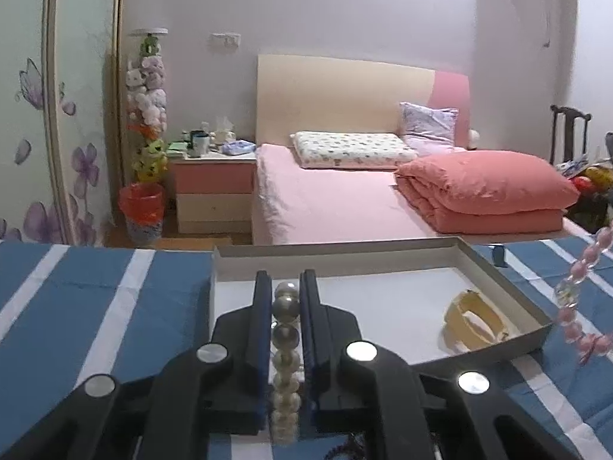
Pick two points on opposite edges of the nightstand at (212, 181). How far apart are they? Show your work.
True size ≈ 46.3 cm
Edges: (212, 152), (214, 233)
Size in pixels = √((214 - 212)² + (233 - 152)²) = 81 px
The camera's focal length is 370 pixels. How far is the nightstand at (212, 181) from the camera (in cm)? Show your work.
Depth = focal length · true size / size in pixels = 370 · 46.3 / 81 = 211.5 cm
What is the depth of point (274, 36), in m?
2.086
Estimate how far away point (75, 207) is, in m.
1.504
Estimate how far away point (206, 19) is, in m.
2.001
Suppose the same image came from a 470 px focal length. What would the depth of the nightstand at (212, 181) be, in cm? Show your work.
Depth = focal length · true size / size in pixels = 470 · 46.3 / 81 = 268.7 cm
